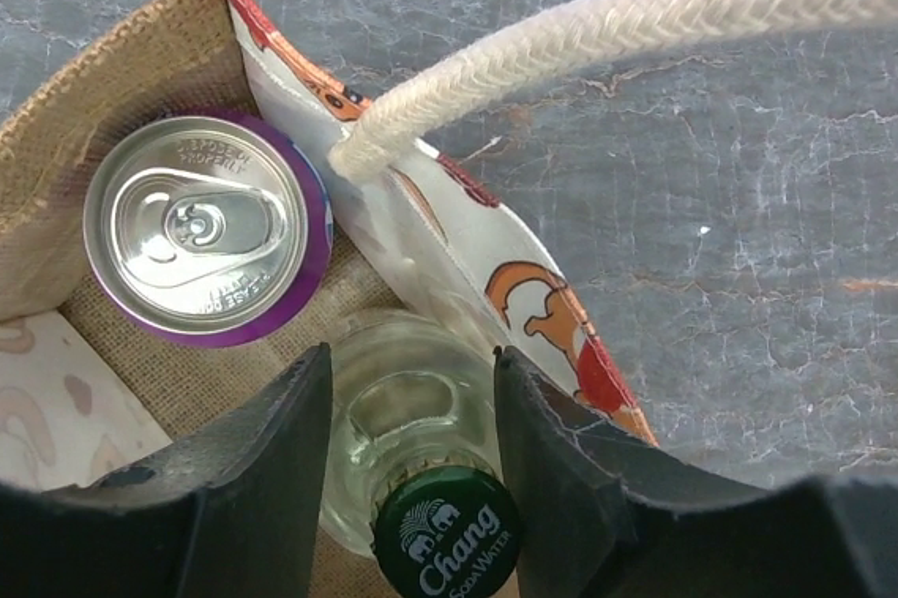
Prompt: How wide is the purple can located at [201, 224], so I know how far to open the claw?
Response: 60 mm

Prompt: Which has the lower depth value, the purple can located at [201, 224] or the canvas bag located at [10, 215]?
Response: The canvas bag

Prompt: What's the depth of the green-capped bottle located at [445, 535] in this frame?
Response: 107 mm

